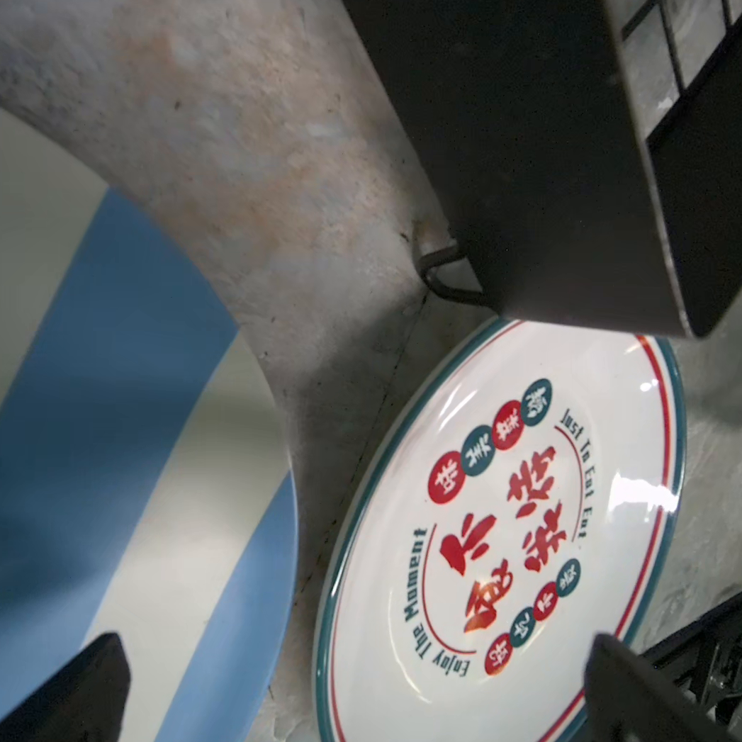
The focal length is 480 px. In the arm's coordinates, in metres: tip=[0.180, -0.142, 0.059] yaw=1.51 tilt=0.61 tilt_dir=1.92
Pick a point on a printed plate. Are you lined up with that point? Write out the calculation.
Printed plate: at (494, 555)
Where the gripper would land if it went straight down: (264, 532)
Gap right in the picture ≈ 0.097 m
Gap up in the picture ≈ -0.040 m
Picture right, in the arm's axes = (cos(yaw), sin(yaw)) = (cos(1.51), sin(1.51)) = (0.061, 0.998)
Picture up, in the arm's axes = (-sin(yaw), cos(yaw)) = (-0.998, 0.061)
Move = gap right × picture right + gap up × picture up = 0.097 × (0.061, 0.998) + (-0.040) × (-0.998, 0.061) = (0.046, 0.094) m
Target = tip + move = (0.180, -0.142) + (0.046, 0.094) = (0.226, -0.048) m
Length of the move = √(0.046² + 0.094²) = 0.105 m
Lined up (within 0.02 m)? 0.105 ≥ 0.02, so no
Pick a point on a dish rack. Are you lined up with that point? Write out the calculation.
Dish rack: at (532, 129)
Where the gripper would land if it went straight down: (264, 532)
Gap right in the picture ≈ 0.032 m
Gap up in the picture ≈ 0.091 m
Picture right, in the arm's axes = (cos(yaw), sin(yaw)) = (cos(1.51), sin(1.51)) = (0.061, 0.998)
Picture up, in the arm's axes = (-sin(yaw), cos(yaw)) = (-0.998, 0.061)
Move = gap right × picture right + gap up × picture up = 0.032 × (0.061, 0.998) + 0.091 × (-0.998, 0.061) = (-0.089, 0.037) m
Target = tip + move = (0.180, -0.142) + (-0.089, 0.037) = (0.091, -0.105) m
Length of the move = √((-0.089)² + 0.037²) = 0.096 m
Lined up (within 0.02 m)? 0.096 ≥ 0.02, so no
